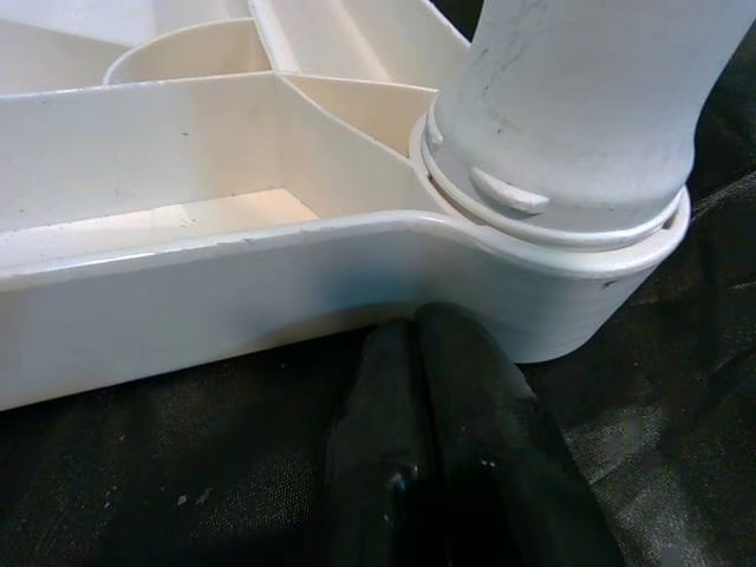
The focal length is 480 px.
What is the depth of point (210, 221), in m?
0.132
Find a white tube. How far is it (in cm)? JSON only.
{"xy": [558, 138], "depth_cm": 6.9}
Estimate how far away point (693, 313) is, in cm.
11.2
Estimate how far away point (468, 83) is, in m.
0.075
